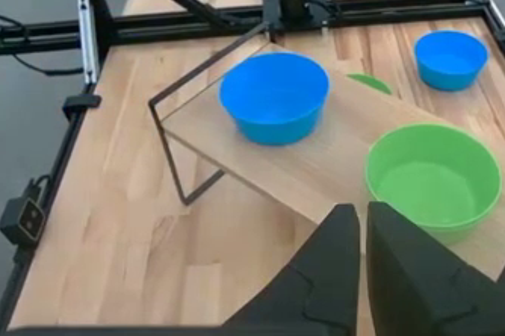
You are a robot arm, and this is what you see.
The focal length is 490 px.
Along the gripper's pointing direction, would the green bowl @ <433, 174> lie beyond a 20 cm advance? Yep
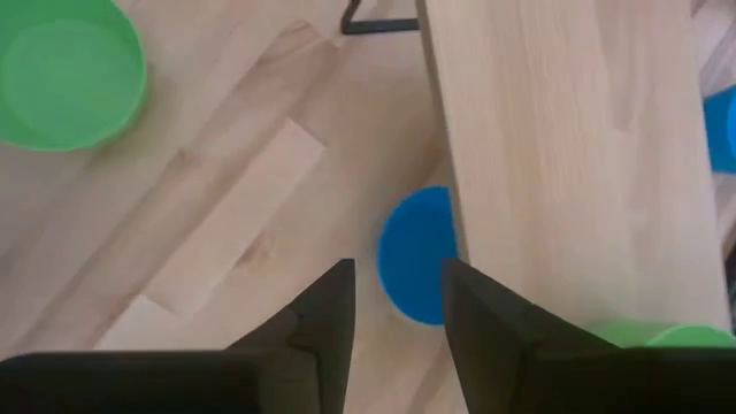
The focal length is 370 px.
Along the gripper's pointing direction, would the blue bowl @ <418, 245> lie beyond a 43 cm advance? Nope
